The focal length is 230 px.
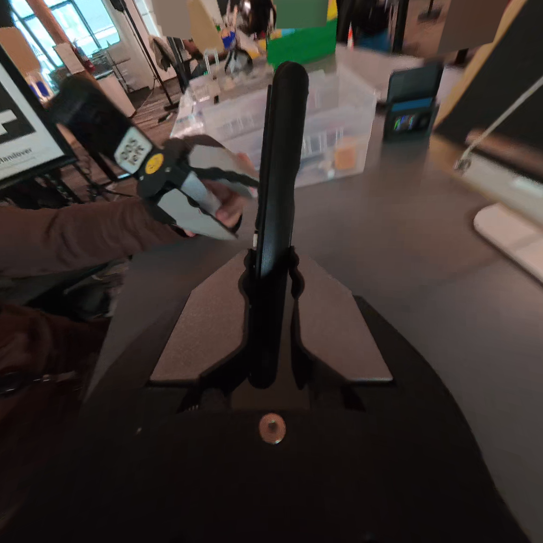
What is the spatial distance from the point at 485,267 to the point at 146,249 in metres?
0.438

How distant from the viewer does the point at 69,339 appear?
368 millimetres

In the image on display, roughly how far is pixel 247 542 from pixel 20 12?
265.06 inches

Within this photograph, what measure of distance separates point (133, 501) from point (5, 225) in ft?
1.576

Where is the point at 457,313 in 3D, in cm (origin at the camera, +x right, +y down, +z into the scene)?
(16.8, 3.8, 20.5)

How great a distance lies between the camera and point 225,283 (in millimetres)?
101

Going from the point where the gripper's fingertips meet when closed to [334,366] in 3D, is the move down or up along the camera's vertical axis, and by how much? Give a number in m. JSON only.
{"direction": "down", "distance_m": 0.042}

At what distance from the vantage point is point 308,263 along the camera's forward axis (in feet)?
0.383

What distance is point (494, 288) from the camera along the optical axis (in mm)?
211

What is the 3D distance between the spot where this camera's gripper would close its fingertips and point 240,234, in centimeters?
20.7

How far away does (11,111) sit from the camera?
554 mm

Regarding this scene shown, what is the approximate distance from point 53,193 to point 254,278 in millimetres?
2551

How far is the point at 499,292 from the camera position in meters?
0.208

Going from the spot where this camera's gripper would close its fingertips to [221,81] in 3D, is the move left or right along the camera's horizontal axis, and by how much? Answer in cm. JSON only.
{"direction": "left", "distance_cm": 24.9}

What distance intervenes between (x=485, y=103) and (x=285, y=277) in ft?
0.747

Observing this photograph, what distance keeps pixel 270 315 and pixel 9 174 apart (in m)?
0.857

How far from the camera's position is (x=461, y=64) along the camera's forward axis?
2522 mm

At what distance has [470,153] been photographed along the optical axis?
19.2cm

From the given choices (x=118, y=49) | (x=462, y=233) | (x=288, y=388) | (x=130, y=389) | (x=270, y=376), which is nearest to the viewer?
(x=130, y=389)

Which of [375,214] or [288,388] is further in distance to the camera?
[375,214]

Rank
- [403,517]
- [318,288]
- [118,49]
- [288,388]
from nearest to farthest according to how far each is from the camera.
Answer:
[403,517]
[318,288]
[288,388]
[118,49]

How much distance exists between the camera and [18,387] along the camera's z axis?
0.285 m

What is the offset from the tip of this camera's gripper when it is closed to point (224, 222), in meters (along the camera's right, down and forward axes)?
(-0.058, -0.047, 0.134)

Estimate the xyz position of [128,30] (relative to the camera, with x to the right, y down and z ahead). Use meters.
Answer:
(-2.887, -4.858, 4.601)

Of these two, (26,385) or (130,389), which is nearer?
(130,389)

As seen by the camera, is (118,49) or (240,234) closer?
(240,234)

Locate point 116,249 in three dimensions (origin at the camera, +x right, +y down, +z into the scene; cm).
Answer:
(-24.3, -3.5, 35.8)
